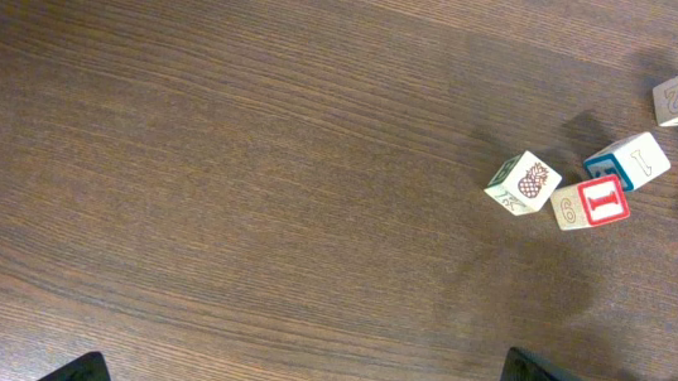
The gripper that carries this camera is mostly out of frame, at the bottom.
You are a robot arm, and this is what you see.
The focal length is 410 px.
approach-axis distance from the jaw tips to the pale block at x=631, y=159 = 20 centimetres
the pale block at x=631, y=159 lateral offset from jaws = 22 centimetres to the right
